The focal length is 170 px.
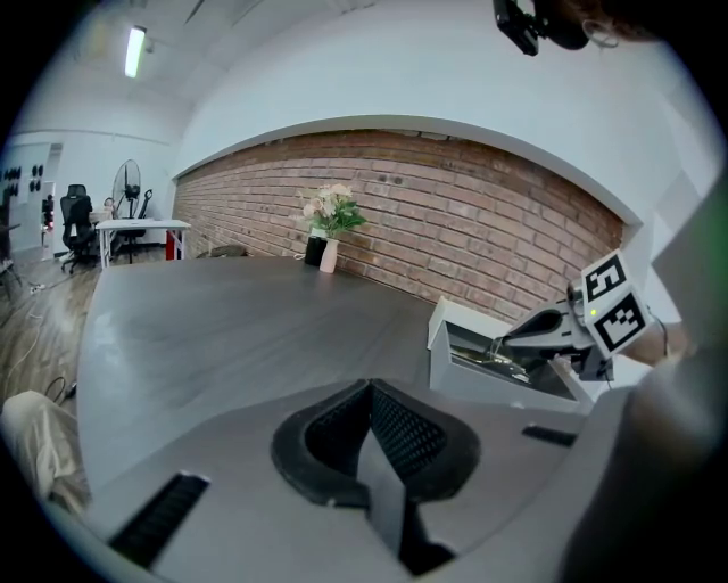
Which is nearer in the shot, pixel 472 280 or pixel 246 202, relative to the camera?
pixel 472 280

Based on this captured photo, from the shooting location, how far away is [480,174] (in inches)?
20.44

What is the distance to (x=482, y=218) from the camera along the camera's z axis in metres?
0.550

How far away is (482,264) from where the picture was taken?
57.9 centimetres

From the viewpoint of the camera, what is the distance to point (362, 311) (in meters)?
0.403

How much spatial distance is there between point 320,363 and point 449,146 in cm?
86.0

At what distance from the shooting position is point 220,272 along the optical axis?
36.3 centimetres

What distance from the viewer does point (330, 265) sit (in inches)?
25.96

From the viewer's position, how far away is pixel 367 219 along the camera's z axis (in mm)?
722

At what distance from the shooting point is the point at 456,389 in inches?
7.06

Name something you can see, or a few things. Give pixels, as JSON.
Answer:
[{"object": "container", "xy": [491, 370]}]

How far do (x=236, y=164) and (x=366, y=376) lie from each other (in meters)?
1.834

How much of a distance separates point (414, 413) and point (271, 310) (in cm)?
29.3

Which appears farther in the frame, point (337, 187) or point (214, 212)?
point (214, 212)

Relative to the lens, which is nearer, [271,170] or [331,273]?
[331,273]

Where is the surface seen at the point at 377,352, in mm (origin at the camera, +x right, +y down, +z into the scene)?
(16, 95, 262)

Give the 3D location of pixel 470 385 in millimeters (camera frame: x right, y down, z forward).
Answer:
(124, 112, 173)

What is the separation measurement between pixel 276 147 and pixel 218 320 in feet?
4.093
